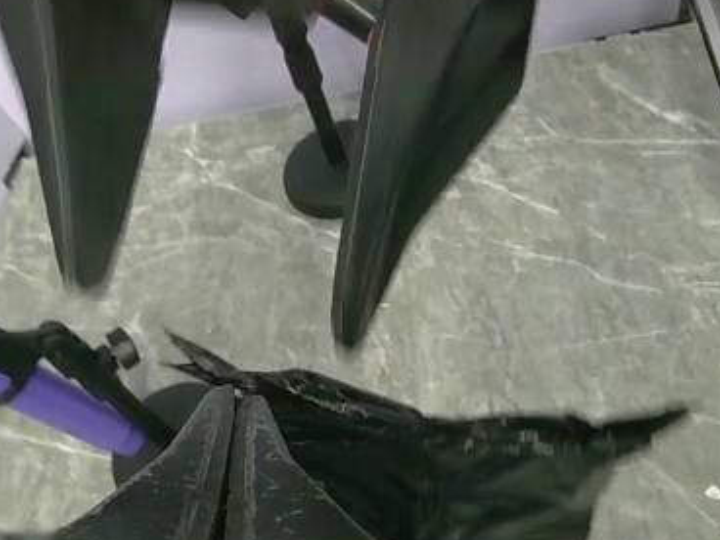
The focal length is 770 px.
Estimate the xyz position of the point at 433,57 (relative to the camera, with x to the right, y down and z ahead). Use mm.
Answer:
(12, -36, 134)

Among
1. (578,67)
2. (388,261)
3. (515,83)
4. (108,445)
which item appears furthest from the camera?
(578,67)

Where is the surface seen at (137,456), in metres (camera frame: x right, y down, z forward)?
(-0.172, 0.145, 0.572)

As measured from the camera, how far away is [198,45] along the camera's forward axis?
0.782m

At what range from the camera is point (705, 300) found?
566mm

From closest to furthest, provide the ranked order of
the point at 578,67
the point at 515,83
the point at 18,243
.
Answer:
1. the point at 515,83
2. the point at 578,67
3. the point at 18,243

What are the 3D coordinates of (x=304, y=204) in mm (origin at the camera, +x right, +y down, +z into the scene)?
(-52, -59, 698)

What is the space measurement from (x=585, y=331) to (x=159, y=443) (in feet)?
1.064

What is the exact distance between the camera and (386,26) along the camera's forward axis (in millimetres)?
133

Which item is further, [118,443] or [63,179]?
[118,443]

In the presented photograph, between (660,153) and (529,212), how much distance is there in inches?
4.43

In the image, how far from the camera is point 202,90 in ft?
2.714

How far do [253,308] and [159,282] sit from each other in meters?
0.106

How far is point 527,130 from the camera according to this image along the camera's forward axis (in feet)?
2.290

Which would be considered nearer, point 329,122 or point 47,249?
point 329,122

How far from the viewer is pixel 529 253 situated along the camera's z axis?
624mm

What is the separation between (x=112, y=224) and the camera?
181 millimetres

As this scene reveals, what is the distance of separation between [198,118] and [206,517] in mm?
814

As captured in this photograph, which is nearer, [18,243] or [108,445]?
[108,445]

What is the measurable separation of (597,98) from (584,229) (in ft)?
0.467

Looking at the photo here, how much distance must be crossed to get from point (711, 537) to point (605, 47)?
17.48 inches

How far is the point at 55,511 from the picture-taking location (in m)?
0.584

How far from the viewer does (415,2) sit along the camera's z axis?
131 millimetres
